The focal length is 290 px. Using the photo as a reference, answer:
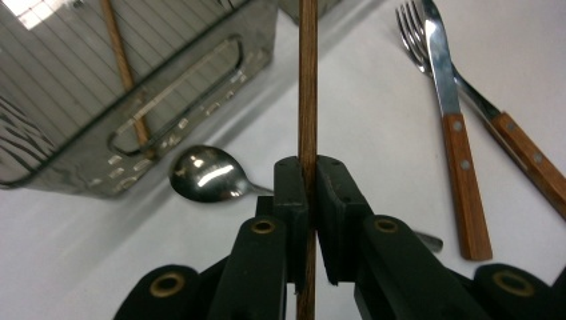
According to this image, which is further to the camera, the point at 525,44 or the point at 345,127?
the point at 525,44

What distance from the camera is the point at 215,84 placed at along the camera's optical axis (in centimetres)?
16.9

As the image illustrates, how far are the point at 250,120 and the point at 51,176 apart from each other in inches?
4.56

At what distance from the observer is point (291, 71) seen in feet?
0.70

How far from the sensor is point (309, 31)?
0.09 m

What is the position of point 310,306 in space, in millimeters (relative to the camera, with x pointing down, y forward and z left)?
(46, 91, -9)

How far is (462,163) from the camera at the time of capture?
0.636 feet

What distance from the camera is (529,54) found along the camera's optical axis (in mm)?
230

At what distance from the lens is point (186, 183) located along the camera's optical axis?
0.610 ft

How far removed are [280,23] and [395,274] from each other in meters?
0.21

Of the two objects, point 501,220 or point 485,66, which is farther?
point 485,66

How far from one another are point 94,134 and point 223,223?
0.304 feet

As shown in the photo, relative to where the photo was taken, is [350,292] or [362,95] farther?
[362,95]

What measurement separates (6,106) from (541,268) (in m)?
0.37

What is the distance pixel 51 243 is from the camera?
17.4 centimetres

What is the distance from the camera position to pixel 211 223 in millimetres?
184

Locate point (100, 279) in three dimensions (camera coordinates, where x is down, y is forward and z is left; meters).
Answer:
(0.071, 0.172, 0.109)
